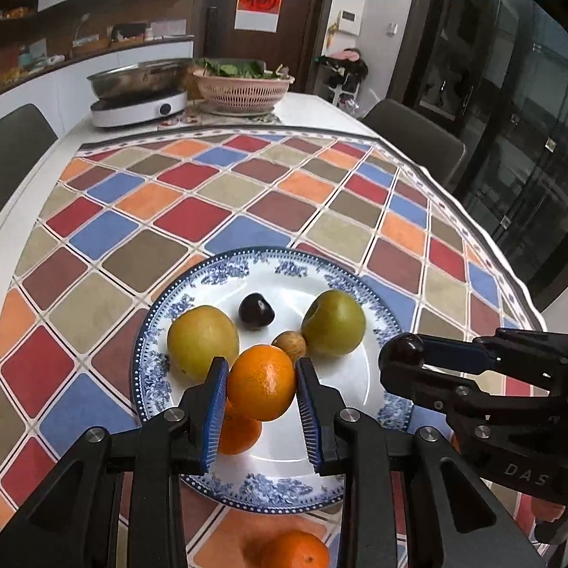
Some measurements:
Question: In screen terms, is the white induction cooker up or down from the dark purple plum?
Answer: Up

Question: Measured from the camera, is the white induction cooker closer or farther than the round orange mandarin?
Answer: Farther

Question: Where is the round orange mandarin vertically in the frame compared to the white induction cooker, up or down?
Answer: Down

